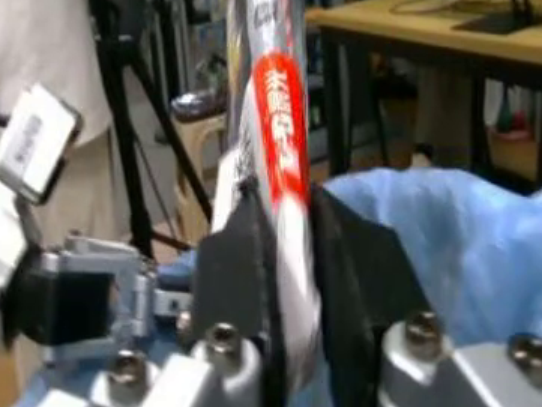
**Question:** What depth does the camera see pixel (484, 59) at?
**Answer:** 116.5 centimeters

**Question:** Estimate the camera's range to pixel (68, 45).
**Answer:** 68.8 centimeters

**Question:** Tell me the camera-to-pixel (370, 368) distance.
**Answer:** 9.2 centimeters

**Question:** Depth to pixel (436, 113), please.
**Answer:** 197.1 centimeters

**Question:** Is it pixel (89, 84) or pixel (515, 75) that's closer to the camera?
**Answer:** pixel (89, 84)

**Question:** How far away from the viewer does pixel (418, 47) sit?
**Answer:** 135.8 centimeters

